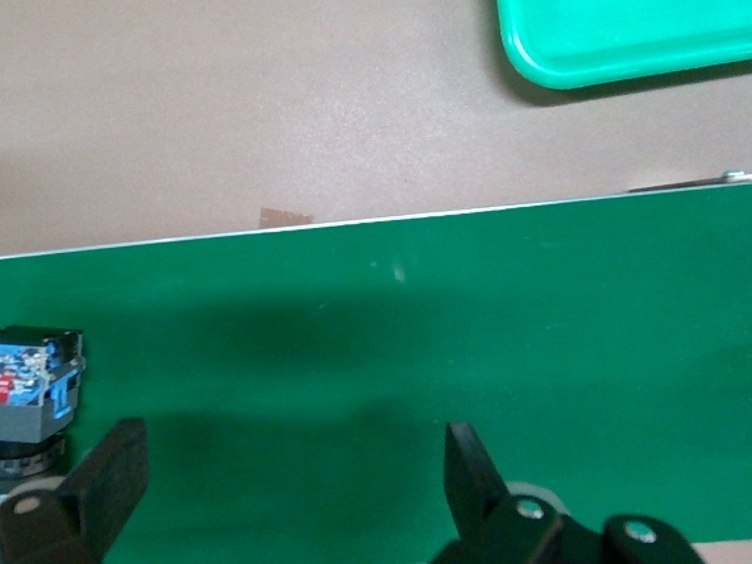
**Question:** What is the separation between the fingertips and the green-capped button at (19,386)?
A: 11 cm
B: 114 cm
C: 52 cm
D: 24 cm
**Answer:** A

